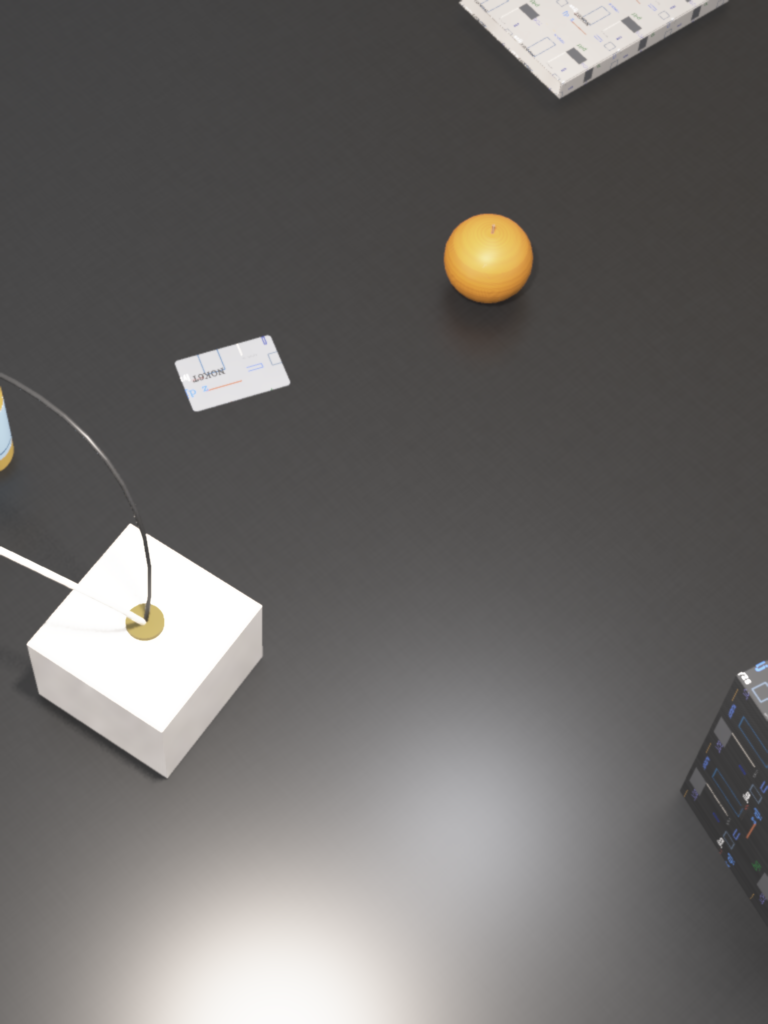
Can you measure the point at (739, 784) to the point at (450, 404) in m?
About 0.44 m.
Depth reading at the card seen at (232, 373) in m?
About 1.63 m.
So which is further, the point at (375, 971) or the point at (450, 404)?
The point at (450, 404).
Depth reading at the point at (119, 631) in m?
About 1.40 m.
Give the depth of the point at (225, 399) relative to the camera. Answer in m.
About 1.61 m.
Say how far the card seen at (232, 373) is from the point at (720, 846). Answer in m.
About 0.56 m.
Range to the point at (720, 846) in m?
About 1.43 m.
